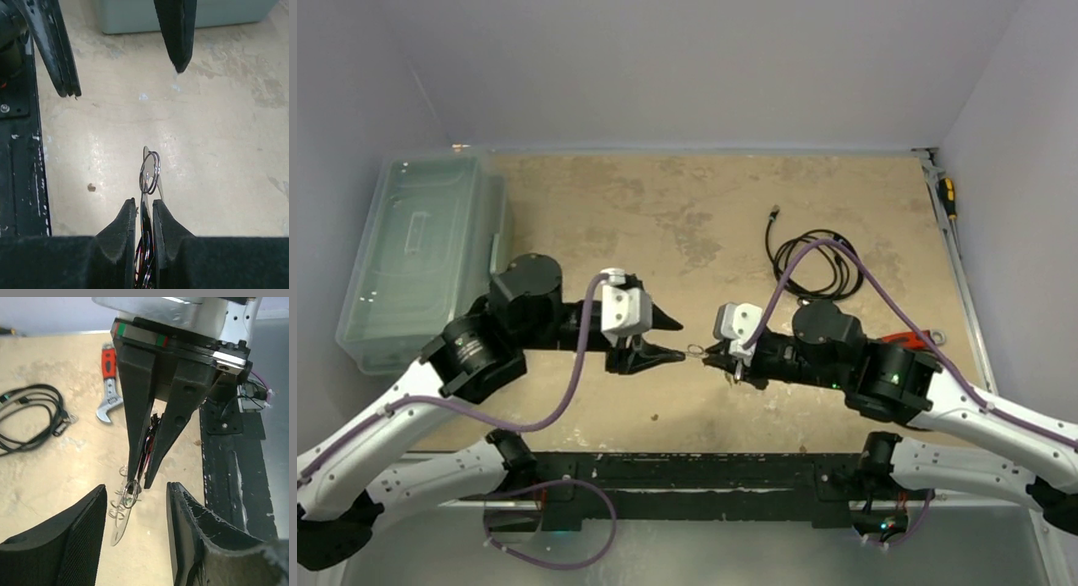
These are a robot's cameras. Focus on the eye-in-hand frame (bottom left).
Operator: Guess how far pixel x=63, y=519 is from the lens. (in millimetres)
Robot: 91 mm, roughly.
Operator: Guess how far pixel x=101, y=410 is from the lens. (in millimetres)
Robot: 561 mm, roughly.
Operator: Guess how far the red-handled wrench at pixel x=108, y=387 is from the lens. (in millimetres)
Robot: 596 mm, roughly.
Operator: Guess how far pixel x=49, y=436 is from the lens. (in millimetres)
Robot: 559 mm, roughly.
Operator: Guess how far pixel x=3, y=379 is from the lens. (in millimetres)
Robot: 666 mm, roughly.
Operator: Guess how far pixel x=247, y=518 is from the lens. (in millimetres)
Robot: 425 mm, roughly.
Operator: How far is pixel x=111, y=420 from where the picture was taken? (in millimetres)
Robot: 562 mm or so.
